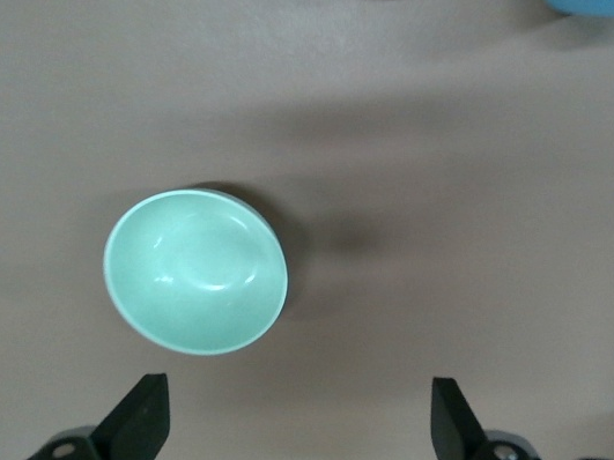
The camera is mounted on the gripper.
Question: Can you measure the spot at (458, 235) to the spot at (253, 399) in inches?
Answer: Around 9.9 inches.

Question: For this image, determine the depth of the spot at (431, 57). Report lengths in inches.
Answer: Around 12.7 inches.

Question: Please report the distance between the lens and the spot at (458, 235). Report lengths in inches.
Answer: Around 14.6 inches.

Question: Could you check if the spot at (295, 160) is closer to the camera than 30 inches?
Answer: Yes.

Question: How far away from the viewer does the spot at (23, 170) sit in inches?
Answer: Around 14.5 inches.

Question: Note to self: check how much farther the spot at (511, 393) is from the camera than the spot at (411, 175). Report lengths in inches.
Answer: Around 2.9 inches.

